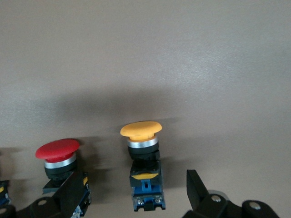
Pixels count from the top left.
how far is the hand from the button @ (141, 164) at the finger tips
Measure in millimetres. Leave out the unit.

11

